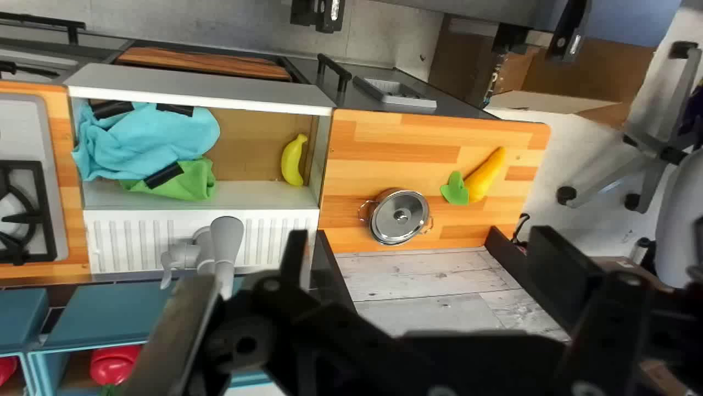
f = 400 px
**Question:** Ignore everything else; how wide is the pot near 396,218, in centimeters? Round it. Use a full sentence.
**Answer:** The pot near 396,218 is roughly 11 cm across.

